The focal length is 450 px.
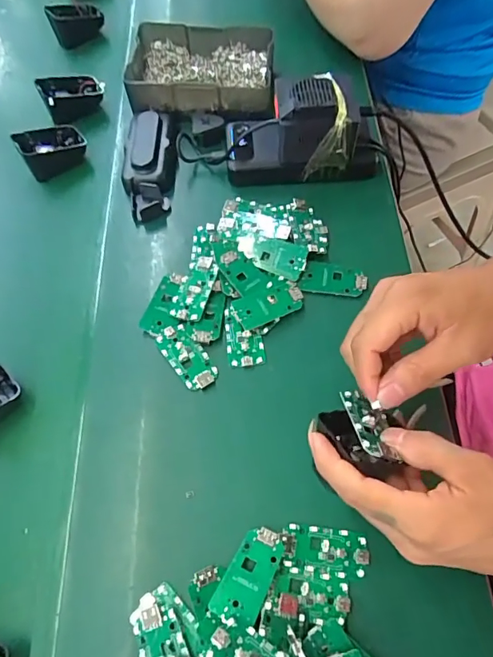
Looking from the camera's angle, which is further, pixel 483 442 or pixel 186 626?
pixel 483 442

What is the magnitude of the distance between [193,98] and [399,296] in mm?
380

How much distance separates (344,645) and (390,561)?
0.06 m

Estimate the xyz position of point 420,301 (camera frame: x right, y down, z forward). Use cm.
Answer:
(10.3, -1.3, 26.2)

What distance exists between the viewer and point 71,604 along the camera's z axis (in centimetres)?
29.6

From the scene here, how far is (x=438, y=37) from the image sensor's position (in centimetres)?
61.1

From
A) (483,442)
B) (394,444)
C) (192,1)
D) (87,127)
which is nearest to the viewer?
(394,444)

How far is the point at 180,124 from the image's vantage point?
21.22 inches

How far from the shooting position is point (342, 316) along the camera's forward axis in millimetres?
407

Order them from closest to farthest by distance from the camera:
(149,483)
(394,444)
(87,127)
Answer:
(394,444) → (149,483) → (87,127)

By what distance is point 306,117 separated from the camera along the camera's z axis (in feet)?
1.41

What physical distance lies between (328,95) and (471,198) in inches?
23.16

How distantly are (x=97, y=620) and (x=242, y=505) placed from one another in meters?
0.12

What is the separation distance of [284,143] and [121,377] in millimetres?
272

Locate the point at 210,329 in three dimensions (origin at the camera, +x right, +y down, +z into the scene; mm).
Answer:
(-30, 5, 397)

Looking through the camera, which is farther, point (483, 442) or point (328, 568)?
point (483, 442)

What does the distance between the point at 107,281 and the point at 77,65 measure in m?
0.39

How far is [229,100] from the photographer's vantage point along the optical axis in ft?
1.69

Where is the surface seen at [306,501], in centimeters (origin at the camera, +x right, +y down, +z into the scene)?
(4.6, 13.4, 32.6)

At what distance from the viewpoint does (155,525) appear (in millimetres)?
318

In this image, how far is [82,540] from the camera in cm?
31.7

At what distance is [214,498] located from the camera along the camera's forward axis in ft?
1.08
